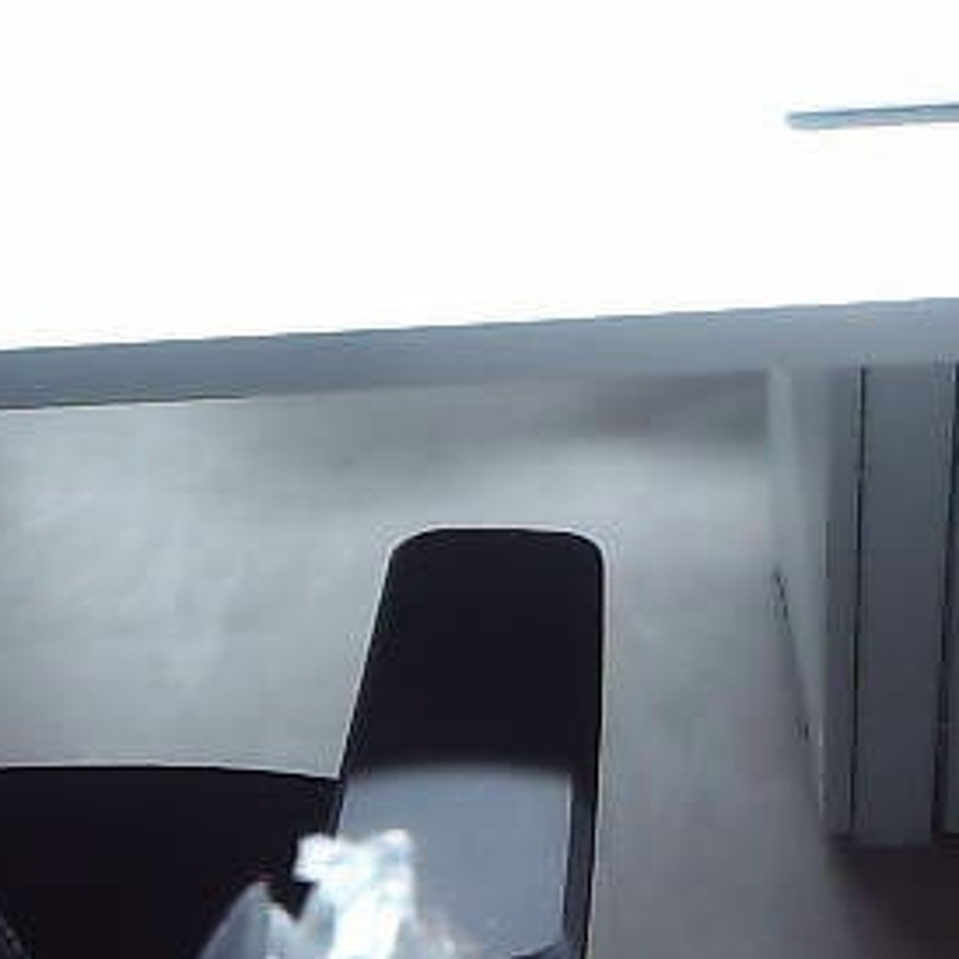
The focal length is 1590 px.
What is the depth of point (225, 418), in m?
1.99
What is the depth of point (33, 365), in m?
0.56
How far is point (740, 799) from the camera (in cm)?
135.1
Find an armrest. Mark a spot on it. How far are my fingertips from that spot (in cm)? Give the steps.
Where the fingertips would meet: at (298, 912), depth ≈ 9.6 cm
Armrest: at (470, 754), depth ≈ 52.2 cm
Forward = object depth - fingertip depth = 52.2 - 9.6 = 42.6 cm
Right of the fingertips ≈ 1.7 cm
Down from the fingertips ≈ 11.4 cm
Distance = √(forward² + right² + down²) = √(42.6² + 1.7² + 11.4²) = 44.1 cm
